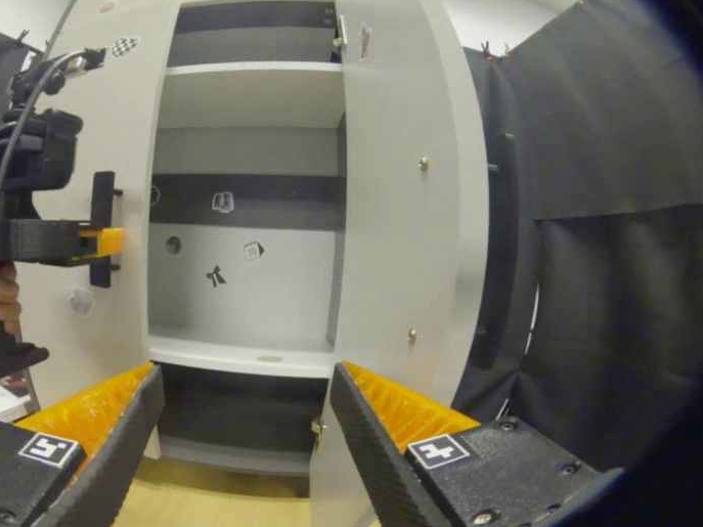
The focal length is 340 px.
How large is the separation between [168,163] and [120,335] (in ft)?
1.431

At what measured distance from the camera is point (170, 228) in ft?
1.972

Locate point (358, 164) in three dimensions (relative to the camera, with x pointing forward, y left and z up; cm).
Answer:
(32.6, -1.2, 11.4)

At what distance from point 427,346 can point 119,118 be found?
0.442 metres

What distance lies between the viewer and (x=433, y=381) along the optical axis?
134 millimetres

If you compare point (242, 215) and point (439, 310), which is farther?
point (242, 215)

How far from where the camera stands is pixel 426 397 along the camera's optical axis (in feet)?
0.445

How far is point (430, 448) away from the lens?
0.266 feet

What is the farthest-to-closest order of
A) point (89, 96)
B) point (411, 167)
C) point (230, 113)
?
point (230, 113) → point (89, 96) → point (411, 167)

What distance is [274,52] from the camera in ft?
1.669

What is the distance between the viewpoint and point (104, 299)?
33.0 cm

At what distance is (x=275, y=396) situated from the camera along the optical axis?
2.074ft

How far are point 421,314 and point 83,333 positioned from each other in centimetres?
44.1

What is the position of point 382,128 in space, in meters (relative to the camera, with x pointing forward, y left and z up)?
(0.231, -0.030, 0.113)

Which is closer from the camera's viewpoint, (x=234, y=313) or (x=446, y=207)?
(x=446, y=207)

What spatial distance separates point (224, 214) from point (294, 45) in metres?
0.415

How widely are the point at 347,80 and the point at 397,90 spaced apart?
0.712ft

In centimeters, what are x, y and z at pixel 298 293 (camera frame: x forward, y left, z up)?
(65.1, 10.5, -6.8)

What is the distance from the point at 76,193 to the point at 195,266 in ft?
1.100

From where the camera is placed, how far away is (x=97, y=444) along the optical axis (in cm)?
6.4

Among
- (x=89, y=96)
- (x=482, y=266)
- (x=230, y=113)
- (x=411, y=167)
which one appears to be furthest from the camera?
(x=230, y=113)

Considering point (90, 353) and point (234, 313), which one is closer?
point (90, 353)

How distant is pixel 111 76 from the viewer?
0.293m
